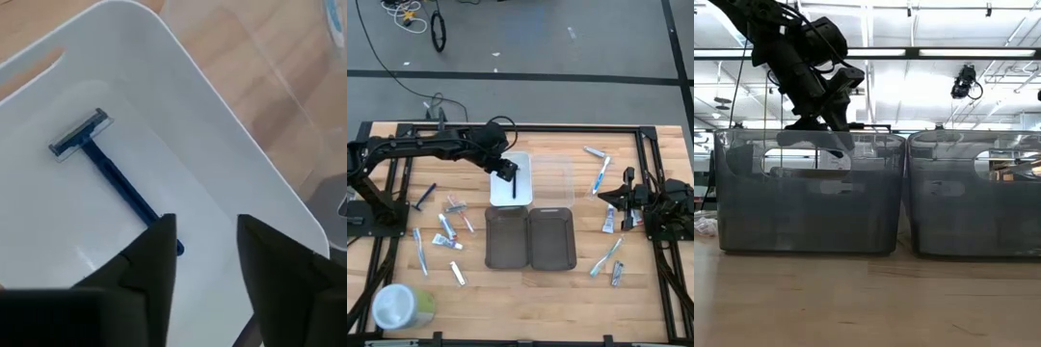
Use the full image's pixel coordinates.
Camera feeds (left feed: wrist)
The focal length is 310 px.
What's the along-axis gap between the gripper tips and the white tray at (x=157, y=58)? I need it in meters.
0.087 meters
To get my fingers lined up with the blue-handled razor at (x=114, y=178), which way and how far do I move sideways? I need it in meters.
left by 0.054 meters
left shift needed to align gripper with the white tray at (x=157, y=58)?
yes
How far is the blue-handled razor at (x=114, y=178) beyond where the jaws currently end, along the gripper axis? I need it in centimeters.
9.9 centimeters
